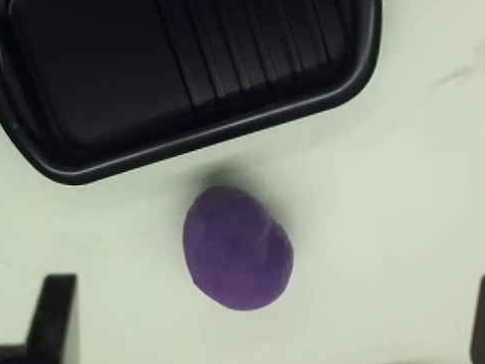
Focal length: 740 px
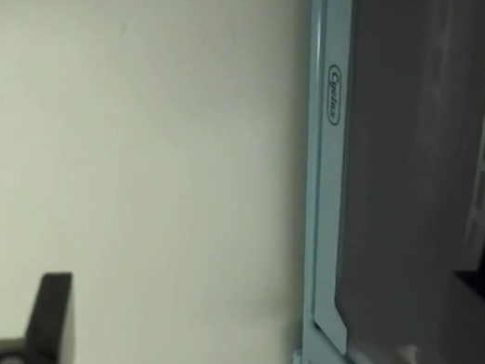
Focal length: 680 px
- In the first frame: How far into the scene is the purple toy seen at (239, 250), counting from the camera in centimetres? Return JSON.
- {"answer_cm": 47.4}
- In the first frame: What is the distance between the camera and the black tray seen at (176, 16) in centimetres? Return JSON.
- {"answer_cm": 48.3}
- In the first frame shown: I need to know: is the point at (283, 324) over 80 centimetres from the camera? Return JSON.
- {"answer": false}
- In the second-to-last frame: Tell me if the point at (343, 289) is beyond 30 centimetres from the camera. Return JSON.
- {"answer": true}
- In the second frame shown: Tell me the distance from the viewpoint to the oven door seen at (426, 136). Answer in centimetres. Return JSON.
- {"answer_cm": 36.5}
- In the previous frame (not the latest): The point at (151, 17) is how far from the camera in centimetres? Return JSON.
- {"answer_cm": 48.5}
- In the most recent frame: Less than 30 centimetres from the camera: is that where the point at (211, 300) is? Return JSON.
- {"answer": false}
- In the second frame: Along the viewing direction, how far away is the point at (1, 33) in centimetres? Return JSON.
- {"answer_cm": 26.8}
